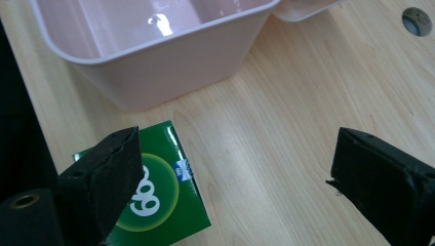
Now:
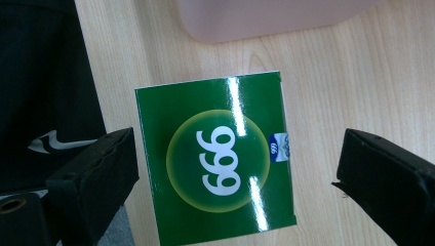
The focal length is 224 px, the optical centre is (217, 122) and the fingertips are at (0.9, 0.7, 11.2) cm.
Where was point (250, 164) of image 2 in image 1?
[164, 187]
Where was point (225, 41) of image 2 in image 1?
[151, 107]
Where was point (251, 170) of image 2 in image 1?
[166, 191]
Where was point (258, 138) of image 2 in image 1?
[165, 167]
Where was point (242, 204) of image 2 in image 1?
[165, 218]
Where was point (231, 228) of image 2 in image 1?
[161, 239]
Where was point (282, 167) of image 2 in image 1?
[188, 184]
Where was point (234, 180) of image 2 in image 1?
[154, 202]
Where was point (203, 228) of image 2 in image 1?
[139, 244]
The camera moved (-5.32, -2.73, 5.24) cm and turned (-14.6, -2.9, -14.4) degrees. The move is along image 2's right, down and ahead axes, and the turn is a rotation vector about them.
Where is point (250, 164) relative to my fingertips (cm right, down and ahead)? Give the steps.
Same point in image 1: (164, 187)
Lens distortion: small
Without the rotation = (164, 187) rotated by (14.6, 2.9, 14.4) degrees = (170, 115)
Shift in x = 170 - 250 = -80 px
Pixels from centre = 170 - 217 = -47 px
Depth = (focal length * move right - pixels from centre * move ahead) / shift = (224 * (-5.32) - (-47) * 5.24) / (-80) = (-1191.68 - (-246.28)) / (-80) = -945.4 / (-80) = 11.8 cm
Right of the camera = (x - centre x) * depth / focal length = (250 - 217) * 11.8 / 224 = 1.7 cm
Down from the camera = (y - centre y) * depth / focal length = (164 - 122) * 11.8 / 224 = 2.2 cm
From the fingertips = (right, down, depth) - fingertips = (1.7, 2.2, 11.8) - (0.9, 0.7, 11.2) = (0.8, 1.5, 0.6) cm
Between the fingers? maybe
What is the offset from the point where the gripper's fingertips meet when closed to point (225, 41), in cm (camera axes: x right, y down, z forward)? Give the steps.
Same point in image 1: (151, 107)
Lens distortion: small
Without the rotation = (151, 107) rotated by (14.6, 2.9, 14.4) degrees = (173, 33)
Shift in x = 173 - 225 = -52 px
Pixels from centre = 173 - 217 = -44 px
Depth = (focal length * move right - pixels from centre * move ahead) / shift = (224 * (-5.32) - (-44) * 5.24) / (-52) = (-1191.68 - (-230.56)) / (-52) = -961.12 / (-52) = 18.5 cm
Right of the camera = (x - centre x) * depth / focal length = (225 - 217) * 18.5 / 224 = 0.7 cm
Down from the camera = (y - centre y) * depth / focal length = (41 - 122) * 18.5 / 224 = -6.7 cm
From the fingertips = (right, down, depth) - fingertips = (0.7, -6.7, 18.5) - (0.9, 0.7, 11.2) = (-0.2, -7.4, 7.3) cm
Between the fingers? no
